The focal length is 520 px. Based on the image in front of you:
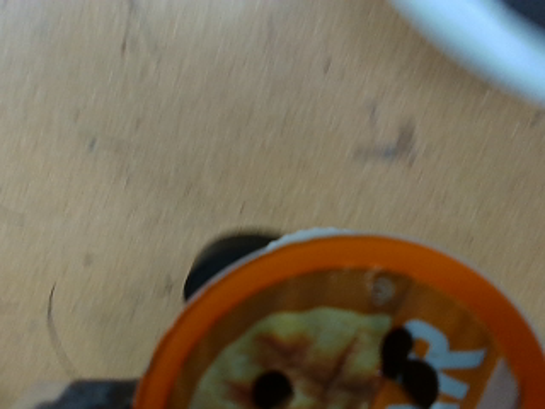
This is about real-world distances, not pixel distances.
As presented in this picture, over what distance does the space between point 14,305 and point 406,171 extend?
1.292 ft

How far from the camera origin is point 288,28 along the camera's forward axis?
35.3 centimetres

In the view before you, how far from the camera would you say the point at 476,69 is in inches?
13.92

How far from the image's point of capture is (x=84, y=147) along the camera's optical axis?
1.359 feet

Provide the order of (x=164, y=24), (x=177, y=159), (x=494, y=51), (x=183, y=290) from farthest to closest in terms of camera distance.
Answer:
(x=183, y=290) → (x=177, y=159) → (x=164, y=24) → (x=494, y=51)

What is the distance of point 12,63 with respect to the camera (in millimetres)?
385

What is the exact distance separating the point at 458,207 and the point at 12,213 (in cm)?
37.4

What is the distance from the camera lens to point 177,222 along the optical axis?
0.442 m

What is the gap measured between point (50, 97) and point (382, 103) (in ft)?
0.811

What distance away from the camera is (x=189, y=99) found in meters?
0.385

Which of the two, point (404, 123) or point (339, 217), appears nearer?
point (404, 123)

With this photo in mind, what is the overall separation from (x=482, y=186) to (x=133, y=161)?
0.889 ft

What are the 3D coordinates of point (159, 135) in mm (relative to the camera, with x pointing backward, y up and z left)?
(-402, 53, 94)

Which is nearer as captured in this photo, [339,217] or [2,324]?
[339,217]

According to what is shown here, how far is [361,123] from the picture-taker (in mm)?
381

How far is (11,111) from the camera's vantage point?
15.93 inches

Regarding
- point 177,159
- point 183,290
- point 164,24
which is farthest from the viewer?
point 183,290

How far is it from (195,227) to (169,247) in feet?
0.112

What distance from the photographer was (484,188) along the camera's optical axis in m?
0.397

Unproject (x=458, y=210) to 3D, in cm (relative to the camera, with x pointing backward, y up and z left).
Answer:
(-40.9, -0.5, -13.9)

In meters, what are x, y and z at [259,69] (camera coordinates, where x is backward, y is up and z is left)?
(-0.368, 0.095, 0.015)

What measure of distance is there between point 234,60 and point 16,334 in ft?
1.219
